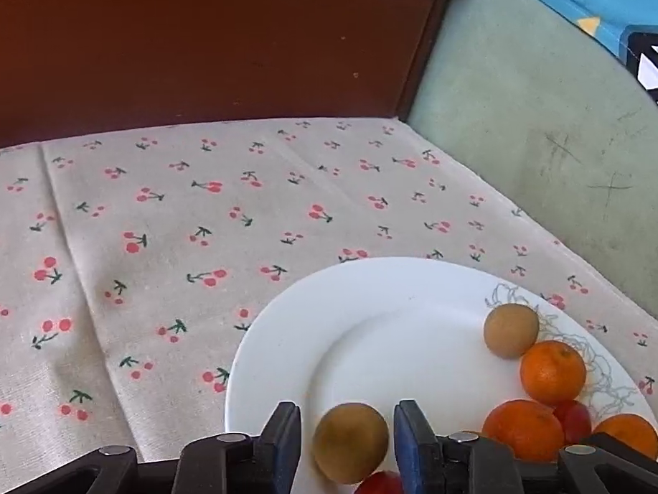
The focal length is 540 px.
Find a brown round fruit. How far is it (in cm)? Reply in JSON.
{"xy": [509, 332], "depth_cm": 23.8}
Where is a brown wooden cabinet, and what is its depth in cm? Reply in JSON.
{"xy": [135, 26], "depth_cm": 28.5}
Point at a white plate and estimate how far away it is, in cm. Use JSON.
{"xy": [293, 335], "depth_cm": 21.7}
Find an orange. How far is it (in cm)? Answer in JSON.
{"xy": [552, 371], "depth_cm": 22.3}
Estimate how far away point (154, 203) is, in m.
0.267
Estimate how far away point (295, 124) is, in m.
0.379
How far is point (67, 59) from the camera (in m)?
0.276
